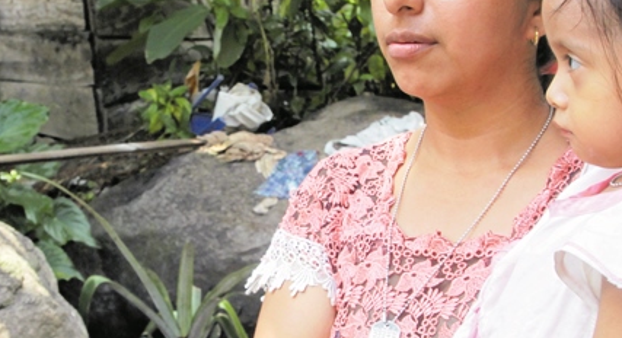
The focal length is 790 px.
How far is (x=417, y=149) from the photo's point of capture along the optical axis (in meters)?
1.27

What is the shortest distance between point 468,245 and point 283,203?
268cm

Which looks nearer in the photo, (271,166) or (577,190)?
(577,190)

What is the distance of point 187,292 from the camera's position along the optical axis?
3.09 metres

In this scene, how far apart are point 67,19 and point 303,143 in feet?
6.08

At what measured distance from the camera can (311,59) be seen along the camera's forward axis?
519 cm

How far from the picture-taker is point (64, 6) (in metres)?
4.97

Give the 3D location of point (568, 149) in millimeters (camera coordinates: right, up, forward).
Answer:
(366, 30, 1180)

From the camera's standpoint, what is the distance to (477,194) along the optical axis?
117 centimetres

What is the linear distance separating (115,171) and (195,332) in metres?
1.64

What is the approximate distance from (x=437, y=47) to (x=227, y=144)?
10.6ft

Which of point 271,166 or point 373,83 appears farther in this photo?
point 373,83

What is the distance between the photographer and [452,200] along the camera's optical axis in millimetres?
1181

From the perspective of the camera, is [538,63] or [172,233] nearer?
[538,63]

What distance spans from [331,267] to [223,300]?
190cm

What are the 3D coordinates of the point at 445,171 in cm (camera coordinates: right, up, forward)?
(20, 0, 121)

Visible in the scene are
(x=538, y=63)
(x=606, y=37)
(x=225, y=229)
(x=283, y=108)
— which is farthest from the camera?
(x=283, y=108)

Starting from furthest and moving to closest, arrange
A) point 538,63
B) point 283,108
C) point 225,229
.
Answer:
point 283,108 > point 225,229 > point 538,63

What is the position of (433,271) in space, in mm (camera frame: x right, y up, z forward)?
(163, -139, 1109)

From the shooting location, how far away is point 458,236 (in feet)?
3.74

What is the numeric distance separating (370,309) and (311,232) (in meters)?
0.17

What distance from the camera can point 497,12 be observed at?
1.08 m

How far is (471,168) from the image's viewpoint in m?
1.19
